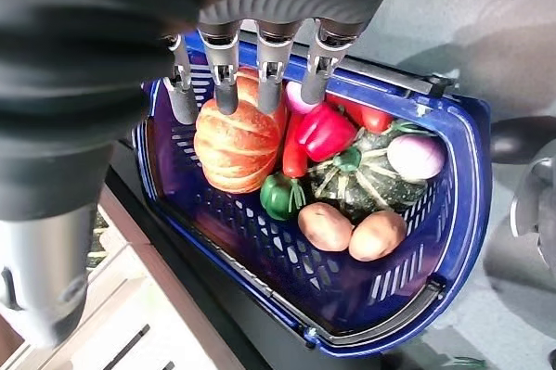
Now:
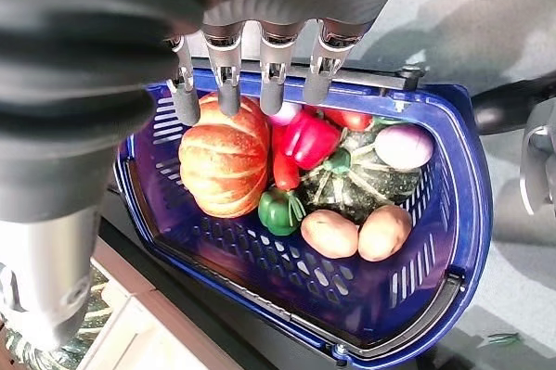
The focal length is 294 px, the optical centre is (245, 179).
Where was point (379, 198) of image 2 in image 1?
[379, 203]
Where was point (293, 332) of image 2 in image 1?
[271, 308]
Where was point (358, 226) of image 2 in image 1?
[354, 225]
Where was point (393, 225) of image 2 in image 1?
[387, 230]
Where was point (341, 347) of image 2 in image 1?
[313, 330]
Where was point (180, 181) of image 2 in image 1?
[191, 149]
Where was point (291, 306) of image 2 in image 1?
[274, 285]
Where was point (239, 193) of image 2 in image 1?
[246, 170]
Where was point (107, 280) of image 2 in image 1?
[107, 226]
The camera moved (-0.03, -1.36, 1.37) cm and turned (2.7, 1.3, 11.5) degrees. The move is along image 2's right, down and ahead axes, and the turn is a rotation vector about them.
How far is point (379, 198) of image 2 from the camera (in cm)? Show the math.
Match in image 1: (379, 203)
Lens distortion: small
Without the rotation = (379, 203) rotated by (-2.7, -1.3, -11.5) degrees = (375, 190)
Disparity in y = 190 - 198 = -8 px, too small to triangulate
Depth by eye ≈ 49.0 cm
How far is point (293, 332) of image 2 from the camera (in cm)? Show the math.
Match in image 1: (271, 308)
Lens distortion: small
Without the rotation = (271, 308) rotated by (-2.7, -1.3, -11.5) degrees = (292, 317)
Disparity in y = 317 - 332 = -15 px
Pixels from centre = 317 - 179 = 138 px
Depth = (focal length · move down - pixels from centre · move ahead) / disparity = (294 · (-1.36) - 138 · 1.37) / (-15) = (-399.84 - 189.06) / (-15) = -588.9 / (-15) = 39.3 cm
